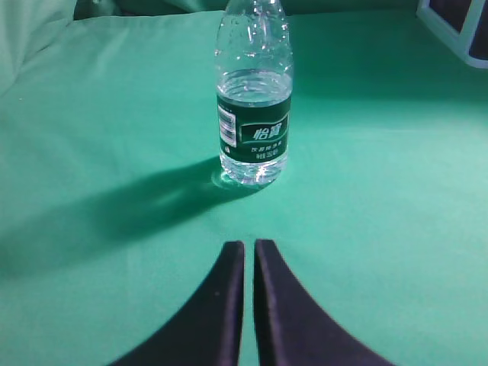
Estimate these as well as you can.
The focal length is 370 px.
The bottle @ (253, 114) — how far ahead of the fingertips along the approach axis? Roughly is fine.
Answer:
17cm
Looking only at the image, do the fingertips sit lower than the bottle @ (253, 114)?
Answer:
yes
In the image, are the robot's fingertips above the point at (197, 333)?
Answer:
yes
